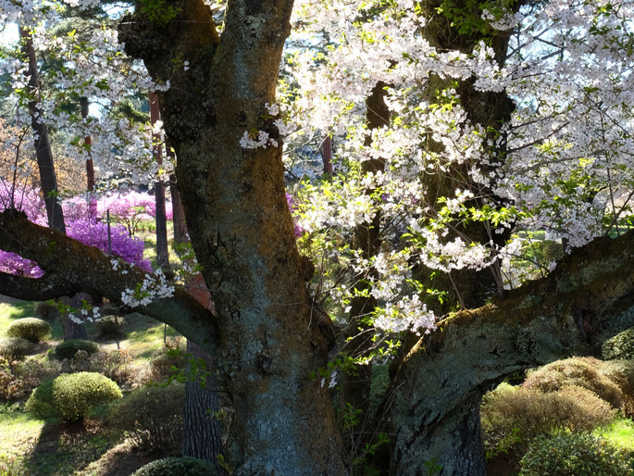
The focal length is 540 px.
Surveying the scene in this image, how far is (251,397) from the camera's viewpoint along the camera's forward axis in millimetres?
4378

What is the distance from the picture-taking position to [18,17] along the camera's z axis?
4045mm

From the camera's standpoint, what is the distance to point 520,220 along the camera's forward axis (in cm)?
486

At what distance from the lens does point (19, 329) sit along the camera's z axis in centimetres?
1723

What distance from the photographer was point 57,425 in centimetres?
1196

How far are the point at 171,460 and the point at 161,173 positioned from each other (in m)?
3.68

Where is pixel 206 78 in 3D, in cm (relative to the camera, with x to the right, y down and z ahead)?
(-90, -130, 439)

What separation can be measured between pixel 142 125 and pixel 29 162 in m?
22.7

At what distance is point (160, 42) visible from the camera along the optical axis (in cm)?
451

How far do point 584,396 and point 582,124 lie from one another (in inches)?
230

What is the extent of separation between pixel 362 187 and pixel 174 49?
2.40 meters

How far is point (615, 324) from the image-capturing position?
406cm

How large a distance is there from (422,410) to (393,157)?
8.30ft

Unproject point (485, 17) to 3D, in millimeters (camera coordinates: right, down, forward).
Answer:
(1415, -1855, 4535)

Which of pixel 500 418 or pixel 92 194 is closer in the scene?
pixel 92 194

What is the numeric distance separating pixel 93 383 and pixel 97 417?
89 cm

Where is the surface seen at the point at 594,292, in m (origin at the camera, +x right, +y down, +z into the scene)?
(2.11, 0.41, 4.10)

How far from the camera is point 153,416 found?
9586 mm

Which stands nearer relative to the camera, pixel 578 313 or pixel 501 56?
pixel 578 313

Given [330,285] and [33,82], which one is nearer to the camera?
[330,285]

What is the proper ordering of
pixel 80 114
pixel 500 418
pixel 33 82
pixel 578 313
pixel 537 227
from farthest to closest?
pixel 80 114 → pixel 33 82 → pixel 500 418 → pixel 537 227 → pixel 578 313

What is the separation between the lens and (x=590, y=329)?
13.4ft

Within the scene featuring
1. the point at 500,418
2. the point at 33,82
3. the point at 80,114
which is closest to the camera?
the point at 500,418
